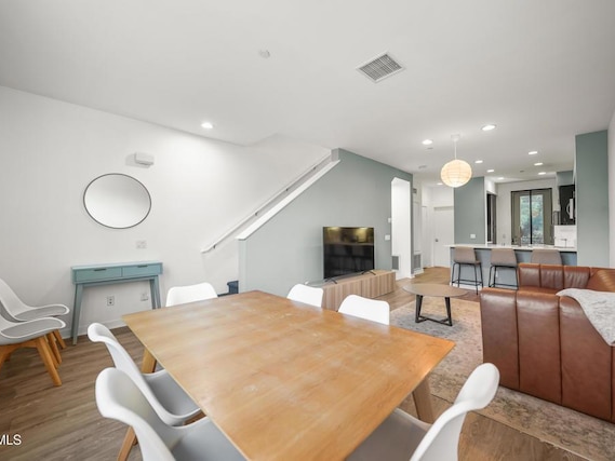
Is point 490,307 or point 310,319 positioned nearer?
point 310,319

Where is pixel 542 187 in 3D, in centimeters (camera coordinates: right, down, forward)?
(696, -128, 745)

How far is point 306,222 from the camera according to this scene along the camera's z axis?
437 cm

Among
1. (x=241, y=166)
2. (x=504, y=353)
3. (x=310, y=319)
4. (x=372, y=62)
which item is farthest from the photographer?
(x=241, y=166)

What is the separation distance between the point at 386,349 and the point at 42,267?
391 centimetres

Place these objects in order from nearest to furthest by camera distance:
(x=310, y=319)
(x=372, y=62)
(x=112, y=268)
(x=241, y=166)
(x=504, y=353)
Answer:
(x=310, y=319)
(x=504, y=353)
(x=372, y=62)
(x=112, y=268)
(x=241, y=166)

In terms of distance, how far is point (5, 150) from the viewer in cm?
300

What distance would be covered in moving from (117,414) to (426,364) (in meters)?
1.04

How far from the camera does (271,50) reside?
222cm

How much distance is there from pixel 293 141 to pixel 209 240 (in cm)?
247

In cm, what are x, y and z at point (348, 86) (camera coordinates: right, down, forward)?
(44, -150, 275)

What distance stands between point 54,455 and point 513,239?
33.4 ft

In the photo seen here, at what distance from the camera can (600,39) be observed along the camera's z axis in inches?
77.2

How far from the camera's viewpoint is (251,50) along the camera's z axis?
2231mm

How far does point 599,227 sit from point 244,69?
5.23 meters

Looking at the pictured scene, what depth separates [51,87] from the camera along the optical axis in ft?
9.75

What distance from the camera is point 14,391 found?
2.24m

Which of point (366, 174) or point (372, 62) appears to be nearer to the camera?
point (372, 62)

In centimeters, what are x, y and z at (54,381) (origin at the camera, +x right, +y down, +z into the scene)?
(-208, 125, 231)

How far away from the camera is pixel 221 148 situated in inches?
179

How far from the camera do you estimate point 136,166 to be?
12.4 ft

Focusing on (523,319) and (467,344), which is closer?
(523,319)

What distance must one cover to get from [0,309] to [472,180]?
906 centimetres
